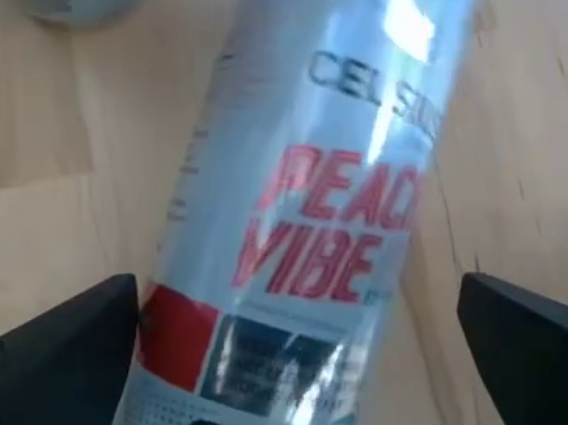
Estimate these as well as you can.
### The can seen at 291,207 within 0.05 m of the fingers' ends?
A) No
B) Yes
B

